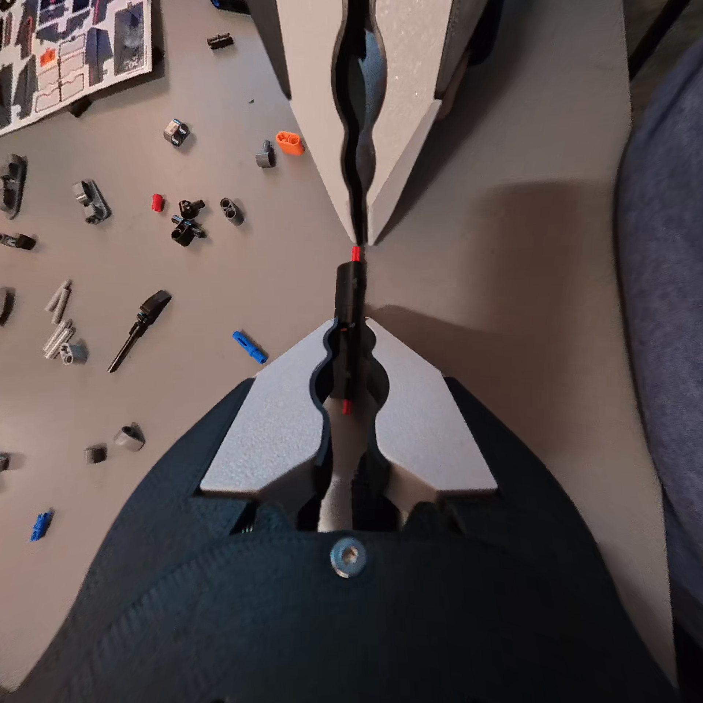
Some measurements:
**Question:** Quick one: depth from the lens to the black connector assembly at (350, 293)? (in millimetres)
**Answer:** roughly 154 millimetres

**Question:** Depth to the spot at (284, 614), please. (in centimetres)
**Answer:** roughly 4.3 centimetres

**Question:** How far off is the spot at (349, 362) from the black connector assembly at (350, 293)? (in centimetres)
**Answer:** roughly 3.6 centimetres

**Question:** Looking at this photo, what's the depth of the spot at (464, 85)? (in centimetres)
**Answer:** roughly 16.5 centimetres

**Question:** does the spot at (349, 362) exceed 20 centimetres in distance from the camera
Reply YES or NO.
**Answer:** NO

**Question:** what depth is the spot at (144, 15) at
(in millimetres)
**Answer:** roughly 207 millimetres

